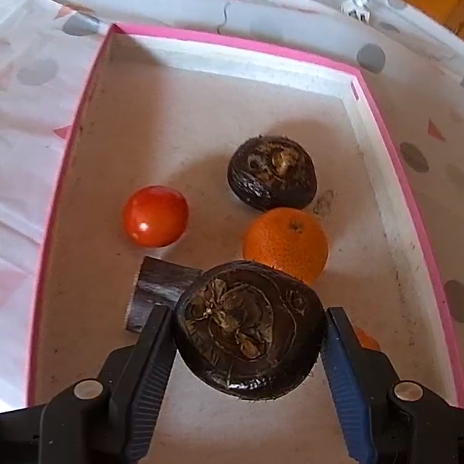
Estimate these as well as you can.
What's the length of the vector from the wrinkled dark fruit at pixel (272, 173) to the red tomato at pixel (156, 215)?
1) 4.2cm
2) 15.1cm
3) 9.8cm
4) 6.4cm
4

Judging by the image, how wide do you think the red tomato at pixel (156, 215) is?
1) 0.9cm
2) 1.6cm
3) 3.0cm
3

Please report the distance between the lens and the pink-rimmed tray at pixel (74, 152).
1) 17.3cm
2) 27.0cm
1

